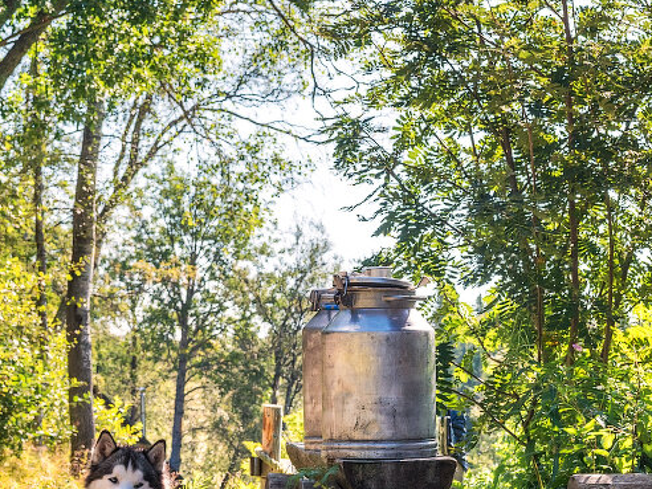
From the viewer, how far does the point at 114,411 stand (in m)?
19.3

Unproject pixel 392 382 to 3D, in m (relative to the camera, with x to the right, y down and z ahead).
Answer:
(0.44, 0.91, 7.76)

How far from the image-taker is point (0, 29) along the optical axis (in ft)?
53.2

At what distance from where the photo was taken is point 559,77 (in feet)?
29.6

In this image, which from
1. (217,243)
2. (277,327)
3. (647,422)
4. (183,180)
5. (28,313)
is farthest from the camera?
(277,327)

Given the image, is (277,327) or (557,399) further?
(277,327)

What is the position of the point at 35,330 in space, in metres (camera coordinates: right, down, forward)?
(-5.55, 1.65, 22.87)

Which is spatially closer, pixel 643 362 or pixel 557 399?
pixel 557 399

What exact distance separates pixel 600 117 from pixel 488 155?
1125mm

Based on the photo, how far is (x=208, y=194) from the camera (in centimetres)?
3104

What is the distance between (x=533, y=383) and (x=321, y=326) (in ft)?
5.48

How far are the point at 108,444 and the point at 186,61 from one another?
11.6 meters

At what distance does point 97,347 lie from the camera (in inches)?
1921

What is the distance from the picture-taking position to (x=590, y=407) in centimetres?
785

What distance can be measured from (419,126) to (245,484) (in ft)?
39.3

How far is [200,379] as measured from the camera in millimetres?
57642

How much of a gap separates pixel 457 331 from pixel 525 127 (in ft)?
5.71

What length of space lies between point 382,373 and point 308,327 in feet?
1.99

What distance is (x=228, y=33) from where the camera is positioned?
80.2 feet

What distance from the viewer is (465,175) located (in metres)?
9.58

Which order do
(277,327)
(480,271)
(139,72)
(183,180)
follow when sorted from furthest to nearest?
(277,327), (183,180), (139,72), (480,271)

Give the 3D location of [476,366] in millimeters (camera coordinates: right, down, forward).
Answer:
(1232, 998, 9616)

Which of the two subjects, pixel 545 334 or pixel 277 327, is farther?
pixel 277 327
